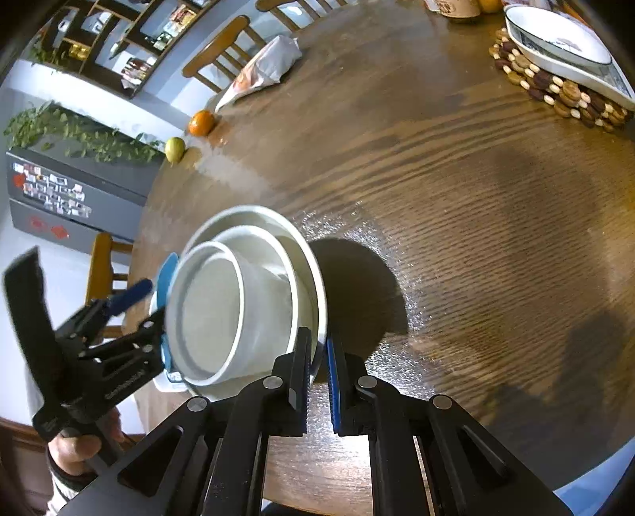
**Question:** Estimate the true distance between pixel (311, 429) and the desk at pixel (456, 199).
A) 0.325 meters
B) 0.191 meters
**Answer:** B) 0.191 meters

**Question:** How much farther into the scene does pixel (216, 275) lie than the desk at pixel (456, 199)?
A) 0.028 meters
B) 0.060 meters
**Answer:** A) 0.028 meters

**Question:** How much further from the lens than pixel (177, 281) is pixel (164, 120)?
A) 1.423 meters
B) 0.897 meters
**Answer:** B) 0.897 meters

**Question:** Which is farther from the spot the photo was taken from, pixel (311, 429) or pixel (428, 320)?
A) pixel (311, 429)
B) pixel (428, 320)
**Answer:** A) pixel (311, 429)

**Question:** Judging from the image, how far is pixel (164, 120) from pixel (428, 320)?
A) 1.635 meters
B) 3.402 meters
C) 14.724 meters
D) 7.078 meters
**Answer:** A) 1.635 meters

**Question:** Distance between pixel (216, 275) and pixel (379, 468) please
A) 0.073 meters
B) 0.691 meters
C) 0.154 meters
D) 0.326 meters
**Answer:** C) 0.154 meters

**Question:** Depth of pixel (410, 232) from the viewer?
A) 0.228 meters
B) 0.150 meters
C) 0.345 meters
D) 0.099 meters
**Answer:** B) 0.150 meters

